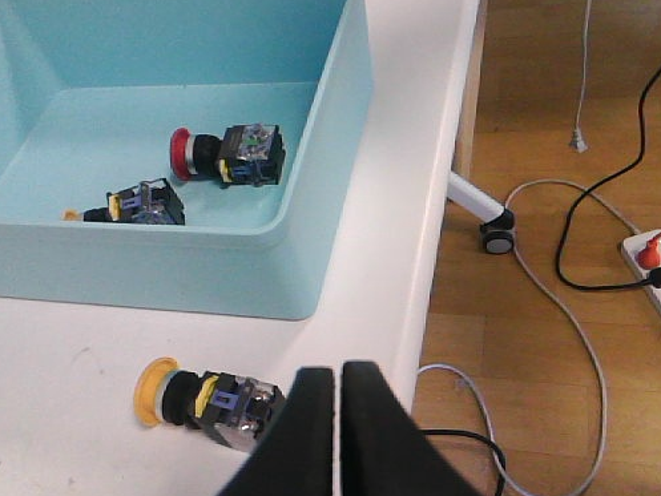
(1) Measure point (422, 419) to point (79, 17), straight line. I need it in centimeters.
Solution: About 85.5cm apart.
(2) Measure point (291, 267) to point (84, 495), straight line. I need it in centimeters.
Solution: About 17.0cm apart.
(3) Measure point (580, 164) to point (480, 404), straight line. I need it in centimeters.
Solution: About 60.3cm apart.
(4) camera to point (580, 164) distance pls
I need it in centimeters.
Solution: The camera is 140.6cm from point (580, 164).
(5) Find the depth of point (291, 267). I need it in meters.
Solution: Looks like 0.345m.
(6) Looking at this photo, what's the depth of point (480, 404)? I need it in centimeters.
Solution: It's about 112.8cm away.
